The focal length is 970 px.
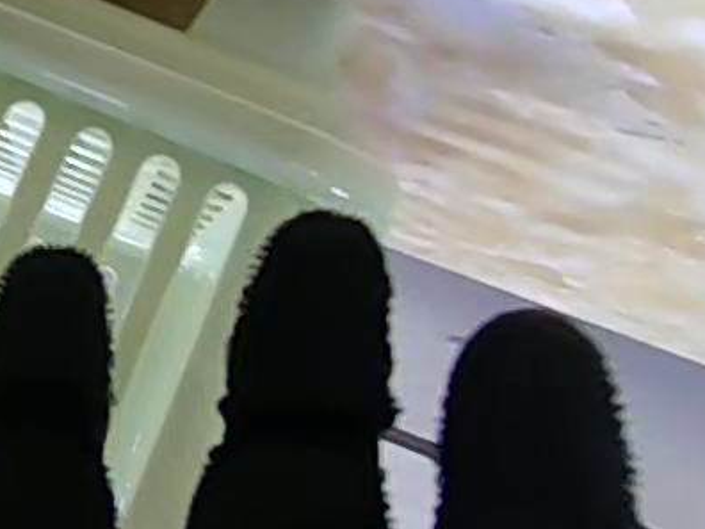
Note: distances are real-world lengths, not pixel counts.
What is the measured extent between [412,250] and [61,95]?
0.292 meters

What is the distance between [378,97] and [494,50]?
0.062m

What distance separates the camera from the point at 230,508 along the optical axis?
10.2 cm

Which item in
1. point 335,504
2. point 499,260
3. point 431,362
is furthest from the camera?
point 431,362

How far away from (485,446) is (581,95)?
22.6 cm

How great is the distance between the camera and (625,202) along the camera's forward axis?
39.1 cm

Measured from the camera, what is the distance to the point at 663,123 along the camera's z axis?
32.7 cm

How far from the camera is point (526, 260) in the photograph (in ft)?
1.601

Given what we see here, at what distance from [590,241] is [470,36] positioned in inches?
6.00

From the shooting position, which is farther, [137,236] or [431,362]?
[431,362]

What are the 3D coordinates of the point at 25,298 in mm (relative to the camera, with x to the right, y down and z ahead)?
(-41, 4, 120)

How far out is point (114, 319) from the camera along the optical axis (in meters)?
0.258

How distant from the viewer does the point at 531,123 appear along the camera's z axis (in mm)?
352

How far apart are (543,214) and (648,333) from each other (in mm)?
136

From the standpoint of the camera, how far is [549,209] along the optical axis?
1.371ft

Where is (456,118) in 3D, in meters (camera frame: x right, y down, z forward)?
(0.032, -0.049, 0.363)

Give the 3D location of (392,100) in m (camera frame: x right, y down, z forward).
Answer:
(0.011, -0.057, 0.366)

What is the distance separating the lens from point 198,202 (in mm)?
272

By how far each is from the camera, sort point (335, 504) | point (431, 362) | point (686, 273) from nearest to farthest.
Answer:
1. point (335, 504)
2. point (686, 273)
3. point (431, 362)

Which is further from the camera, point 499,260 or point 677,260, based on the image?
point 499,260

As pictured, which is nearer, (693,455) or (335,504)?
(335,504)

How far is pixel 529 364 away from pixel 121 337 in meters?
0.160

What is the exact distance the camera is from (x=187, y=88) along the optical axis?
266 mm
